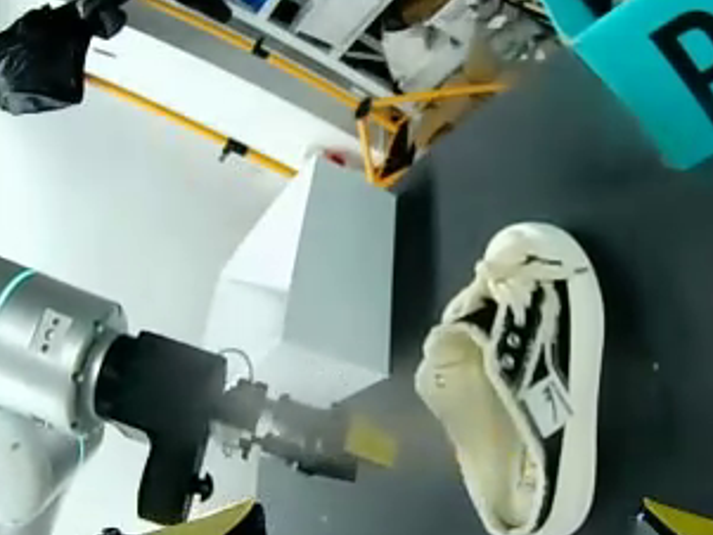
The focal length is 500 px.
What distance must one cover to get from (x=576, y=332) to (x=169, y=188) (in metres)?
1.838

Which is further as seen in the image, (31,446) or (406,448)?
(406,448)

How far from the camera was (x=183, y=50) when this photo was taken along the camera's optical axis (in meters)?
2.088

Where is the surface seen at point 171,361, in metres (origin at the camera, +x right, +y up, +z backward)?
(-0.118, -0.054, -0.297)

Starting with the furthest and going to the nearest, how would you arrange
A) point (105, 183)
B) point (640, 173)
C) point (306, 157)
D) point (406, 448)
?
point (306, 157)
point (105, 183)
point (406, 448)
point (640, 173)

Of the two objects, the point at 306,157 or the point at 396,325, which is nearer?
the point at 396,325

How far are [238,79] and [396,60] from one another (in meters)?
0.846

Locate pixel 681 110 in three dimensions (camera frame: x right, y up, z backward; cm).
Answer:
(22.0, 12.1, -28.9)

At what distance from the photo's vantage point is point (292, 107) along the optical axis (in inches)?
91.45

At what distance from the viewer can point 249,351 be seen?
912mm

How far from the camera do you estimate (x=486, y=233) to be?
0.526 metres

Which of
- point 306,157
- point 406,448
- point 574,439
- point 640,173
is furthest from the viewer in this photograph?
point 306,157

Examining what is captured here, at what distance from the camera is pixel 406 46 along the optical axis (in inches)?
96.51

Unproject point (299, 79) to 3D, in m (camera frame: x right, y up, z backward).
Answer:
(-0.305, 0.923, -2.340)

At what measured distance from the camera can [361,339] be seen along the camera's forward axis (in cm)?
58.0

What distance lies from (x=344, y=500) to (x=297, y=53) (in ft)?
7.474

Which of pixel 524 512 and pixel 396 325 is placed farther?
pixel 396 325

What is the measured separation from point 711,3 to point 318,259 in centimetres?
48.3

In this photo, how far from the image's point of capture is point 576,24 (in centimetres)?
33.5

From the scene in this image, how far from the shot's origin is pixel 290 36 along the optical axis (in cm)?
229.4

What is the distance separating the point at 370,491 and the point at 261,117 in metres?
2.111

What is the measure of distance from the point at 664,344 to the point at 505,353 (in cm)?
11.4

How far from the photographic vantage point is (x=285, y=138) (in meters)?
2.422
